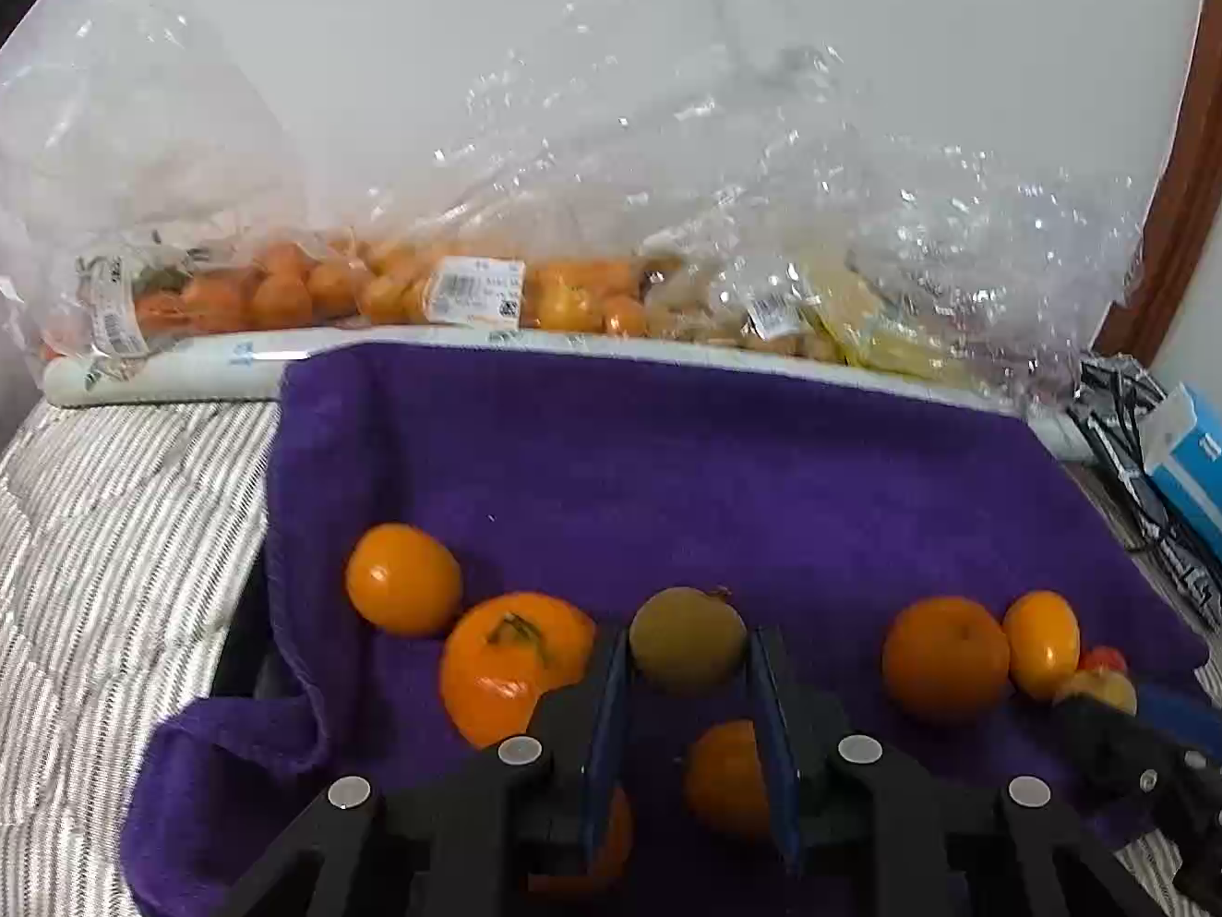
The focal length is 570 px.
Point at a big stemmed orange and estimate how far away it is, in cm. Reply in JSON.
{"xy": [512, 661], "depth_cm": 11.7}
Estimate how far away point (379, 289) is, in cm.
26.7
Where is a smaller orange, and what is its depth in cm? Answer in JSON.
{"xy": [724, 777], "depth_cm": 11.7}
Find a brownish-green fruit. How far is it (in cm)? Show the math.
Position in the image: (688, 638)
Endpoints: (628, 638), (747, 638)
Apparent size = 747 - 628 = 119 px
True size: about 2.4 cm
Depth = focal length * true size / apparent size = 570 * 2.4 / 119 = 11.5 cm
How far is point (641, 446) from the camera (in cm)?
22.9
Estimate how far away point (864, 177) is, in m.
0.294
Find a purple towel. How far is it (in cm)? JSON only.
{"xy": [697, 467], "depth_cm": 23.1}
